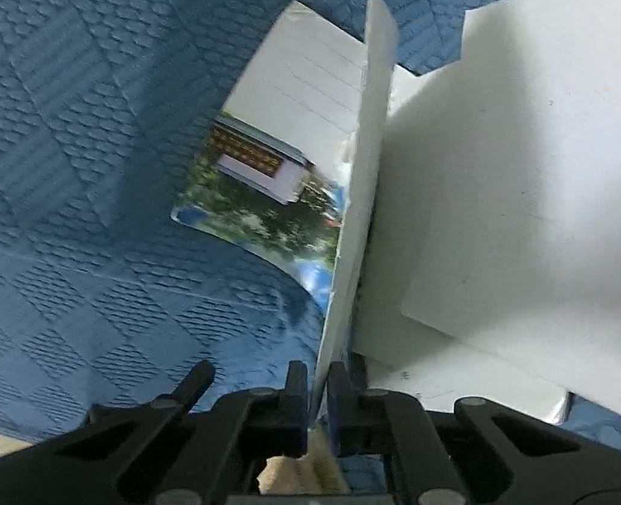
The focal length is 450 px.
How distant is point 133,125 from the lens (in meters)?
0.28

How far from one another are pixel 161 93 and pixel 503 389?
0.870ft

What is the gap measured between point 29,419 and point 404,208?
502 mm

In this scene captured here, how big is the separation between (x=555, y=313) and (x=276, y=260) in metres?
0.23

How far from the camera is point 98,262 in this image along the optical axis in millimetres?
314

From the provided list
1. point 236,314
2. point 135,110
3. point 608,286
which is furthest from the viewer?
point 236,314

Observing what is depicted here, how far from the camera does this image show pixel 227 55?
27.7 centimetres

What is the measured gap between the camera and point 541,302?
0.507ft

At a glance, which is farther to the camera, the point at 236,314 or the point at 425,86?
the point at 236,314

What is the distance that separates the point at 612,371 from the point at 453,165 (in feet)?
0.42

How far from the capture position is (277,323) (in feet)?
1.26

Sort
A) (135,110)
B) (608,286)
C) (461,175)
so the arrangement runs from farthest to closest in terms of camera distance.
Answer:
1. (135,110)
2. (461,175)
3. (608,286)

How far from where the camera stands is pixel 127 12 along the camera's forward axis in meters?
0.24

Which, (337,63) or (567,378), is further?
(337,63)

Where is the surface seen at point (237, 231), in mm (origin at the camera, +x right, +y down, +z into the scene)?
(-55, -16, 341)

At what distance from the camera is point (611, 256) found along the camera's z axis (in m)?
0.13

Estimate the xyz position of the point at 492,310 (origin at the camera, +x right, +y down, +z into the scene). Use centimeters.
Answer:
(7.6, 2.4, 17.6)

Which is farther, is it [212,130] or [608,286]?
[212,130]

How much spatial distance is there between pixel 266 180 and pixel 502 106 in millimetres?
183

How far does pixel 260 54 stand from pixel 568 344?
252mm

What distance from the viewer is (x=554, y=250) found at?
0.15 m

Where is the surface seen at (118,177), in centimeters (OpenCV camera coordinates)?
(-13.6, -5.4, 29.6)

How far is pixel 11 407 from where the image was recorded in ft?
1.43
